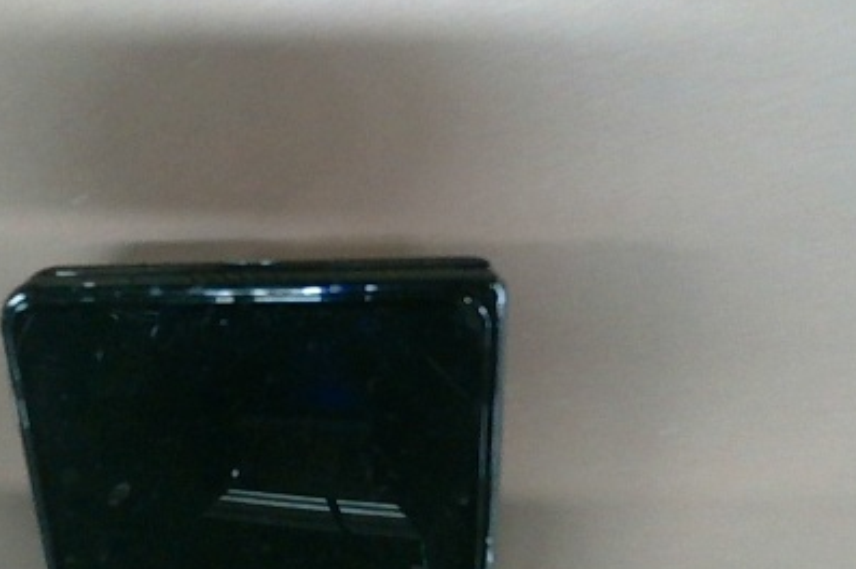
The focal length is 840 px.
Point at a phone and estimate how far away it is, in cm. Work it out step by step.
Pixel: (261, 438)
Opposite edges: (46, 547), (488, 547)
Size in the image = 488 - 46 = 442 px
Actual size ≈ 7.1 cm
Distance from the camera = focal length × actual size / size in the image = 840 × 7.1 / 442 = 13.5 cm
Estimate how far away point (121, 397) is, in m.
0.12
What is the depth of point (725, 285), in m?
0.15
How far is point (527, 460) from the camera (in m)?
0.16
